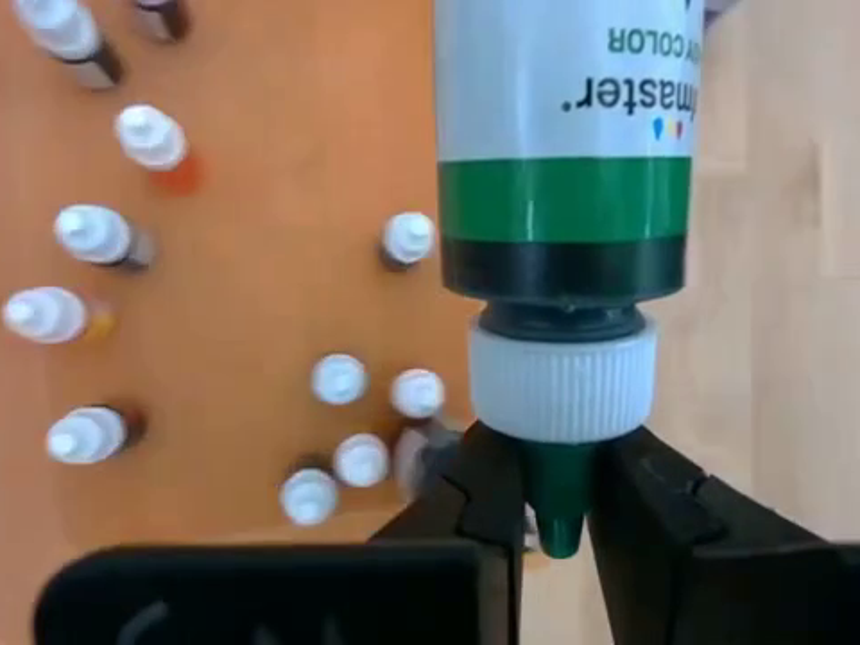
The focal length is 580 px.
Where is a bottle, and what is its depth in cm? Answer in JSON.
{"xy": [95, 233], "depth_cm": 17.7}
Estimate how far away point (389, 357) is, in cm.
24.3
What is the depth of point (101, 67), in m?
0.20
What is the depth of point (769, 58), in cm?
30.9
